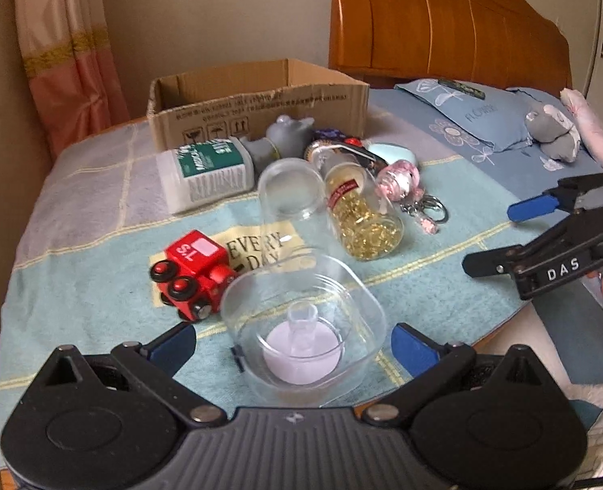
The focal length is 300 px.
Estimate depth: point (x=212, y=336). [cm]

Looks like 17.4 cm.

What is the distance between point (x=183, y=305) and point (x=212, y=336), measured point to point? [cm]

Close to 2.6 cm.

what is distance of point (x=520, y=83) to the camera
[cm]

Close to 105.2 cm.

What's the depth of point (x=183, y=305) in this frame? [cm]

Looks like 16.9 cm.

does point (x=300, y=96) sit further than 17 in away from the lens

No.

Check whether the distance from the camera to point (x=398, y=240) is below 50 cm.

Yes.

